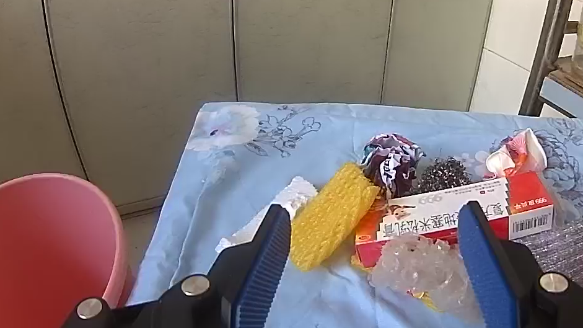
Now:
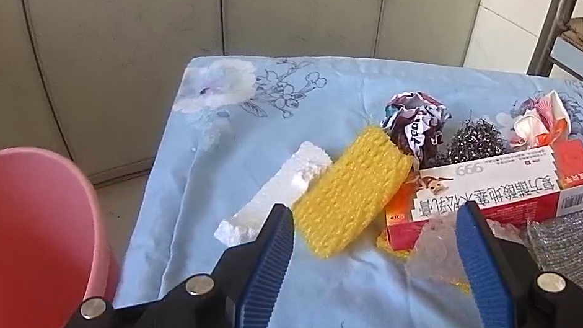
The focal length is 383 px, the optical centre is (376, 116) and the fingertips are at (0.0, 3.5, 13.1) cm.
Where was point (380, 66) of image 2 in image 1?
[371, 111]
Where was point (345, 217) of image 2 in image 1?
[321, 237]
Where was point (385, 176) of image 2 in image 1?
[352, 203]
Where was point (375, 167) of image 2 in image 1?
[348, 196]
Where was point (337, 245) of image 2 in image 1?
[314, 260]
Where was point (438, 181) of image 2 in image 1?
[402, 209]
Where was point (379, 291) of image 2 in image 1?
[351, 301]
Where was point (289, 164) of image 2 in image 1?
[282, 195]
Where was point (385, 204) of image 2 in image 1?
[354, 227]
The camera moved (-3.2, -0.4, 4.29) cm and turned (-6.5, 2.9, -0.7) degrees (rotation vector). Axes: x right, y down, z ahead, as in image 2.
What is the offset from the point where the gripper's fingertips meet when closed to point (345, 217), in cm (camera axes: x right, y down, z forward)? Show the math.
Same point in image 1: (321, 237)
Lens distortion: small
With the camera's turn undone = (321, 237) rotated by (6.5, -2.9, 0.7) degrees = (302, 191)
Disparity in x = 302 - 345 = -43 px
Pixels from centre = 302 - 376 = -74 px
Depth = (focal length × move right - pixels from centre × move ahead) / disparity = (383 × (-3.2) - (-74) × 4.29) / (-43) = (-1225.6 - (-317.46)) / (-43) = -908.14 / (-43) = 21.1 cm
Right of the camera = (x - centre x) × depth / focal length = (345 - 376) × 21.1 / 383 = -1.7 cm
Down from the camera = (y - centre y) × depth / focal length = (217 - 116) × 21.1 / 383 = 5.6 cm
Offset = (right, down, depth) - fingertips = (-1.7, 5.6, 21.1) - (0.0, 3.5, 13.1) = (-1.7, 2.1, 8.0) cm
Is that point where the fingertips would close? no
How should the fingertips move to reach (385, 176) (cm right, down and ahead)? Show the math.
Same point in image 1: (352, 203)
Lens distortion: small
With the camera's turn undone = (352, 203) rotated by (6.5, -2.9, 0.7) degrees = (332, 158)
Disparity in x = 332 - 385 = -53 px
Pixels from centre = 332 - 376 = -44 px
Depth = (focal length × move right - pixels from centre × move ahead) / disparity = (383 × (-3.2) - (-44) × 4.29) / (-53) = (-1225.6 - (-188.76)) / (-53) = -1036.84 / (-53) = 19.6 cm
Right of the camera = (x - centre x) × depth / focal length = (385 - 376) × 19.6 / 383 = 0.5 cm
Down from the camera = (y - centre y) × depth / focal length = (176 - 116) × 19.6 / 383 = 3.1 cm
Offset = (right, down, depth) - fingertips = (0.5, 3.1, 19.6) - (0.0, 3.5, 13.1) = (0.5, -0.4, 6.5) cm
Is that point where the fingertips would close? no
